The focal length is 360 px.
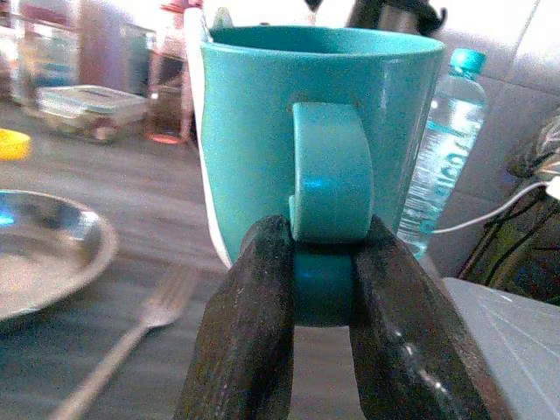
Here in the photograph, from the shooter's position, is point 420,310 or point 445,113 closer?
point 420,310

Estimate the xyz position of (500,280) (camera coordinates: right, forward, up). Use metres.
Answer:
(0.398, 0.628, -0.138)

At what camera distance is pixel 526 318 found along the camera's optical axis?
35.3 centimetres

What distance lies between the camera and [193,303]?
244mm

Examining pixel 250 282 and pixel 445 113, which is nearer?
pixel 250 282

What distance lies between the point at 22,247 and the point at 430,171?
35.1 centimetres

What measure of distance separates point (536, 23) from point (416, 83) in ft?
2.35

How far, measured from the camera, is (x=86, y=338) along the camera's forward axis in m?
0.20

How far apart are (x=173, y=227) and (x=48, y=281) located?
127mm

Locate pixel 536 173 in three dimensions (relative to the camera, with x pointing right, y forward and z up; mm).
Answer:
(399, 543, 45)

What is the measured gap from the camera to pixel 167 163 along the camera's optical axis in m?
0.51

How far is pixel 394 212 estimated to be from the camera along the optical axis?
0.12m

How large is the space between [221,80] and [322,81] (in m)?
0.03

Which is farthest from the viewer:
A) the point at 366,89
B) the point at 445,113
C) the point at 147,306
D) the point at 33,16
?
the point at 33,16

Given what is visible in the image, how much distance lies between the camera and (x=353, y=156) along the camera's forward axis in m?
0.07

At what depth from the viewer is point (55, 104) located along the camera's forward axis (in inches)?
19.15

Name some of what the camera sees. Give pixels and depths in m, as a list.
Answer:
- fork (132, 337): 0.207 m

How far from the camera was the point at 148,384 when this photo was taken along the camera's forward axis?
0.18 meters
